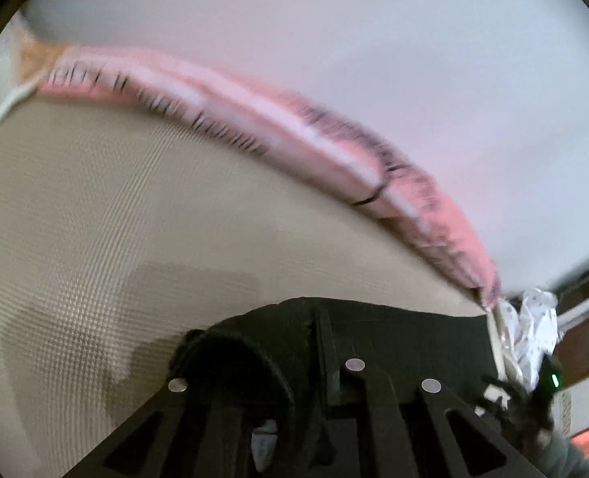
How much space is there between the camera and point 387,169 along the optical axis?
249mm

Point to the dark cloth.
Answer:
(237, 365)

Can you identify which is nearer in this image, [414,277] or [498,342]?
[414,277]

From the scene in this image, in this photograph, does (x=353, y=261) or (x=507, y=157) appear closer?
(x=353, y=261)

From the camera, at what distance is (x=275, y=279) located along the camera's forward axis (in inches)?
7.02

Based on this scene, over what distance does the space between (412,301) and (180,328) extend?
26.5 centimetres

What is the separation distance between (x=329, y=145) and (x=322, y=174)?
0.115 feet

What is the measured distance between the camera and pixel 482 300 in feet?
1.595

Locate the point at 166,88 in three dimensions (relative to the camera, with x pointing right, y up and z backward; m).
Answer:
(-0.111, 0.131, -0.166)

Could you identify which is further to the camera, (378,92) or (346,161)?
(378,92)

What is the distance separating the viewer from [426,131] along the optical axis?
37.7cm

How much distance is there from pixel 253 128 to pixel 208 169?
0.190ft

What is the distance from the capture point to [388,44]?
0.879 ft

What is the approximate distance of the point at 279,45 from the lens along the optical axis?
0.289 meters

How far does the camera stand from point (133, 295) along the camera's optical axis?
11.7 centimetres

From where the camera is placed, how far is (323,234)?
230mm

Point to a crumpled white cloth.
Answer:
(532, 333)

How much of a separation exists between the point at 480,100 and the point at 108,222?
0.530 m

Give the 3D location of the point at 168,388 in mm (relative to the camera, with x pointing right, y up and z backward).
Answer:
(-42, -49, -64)
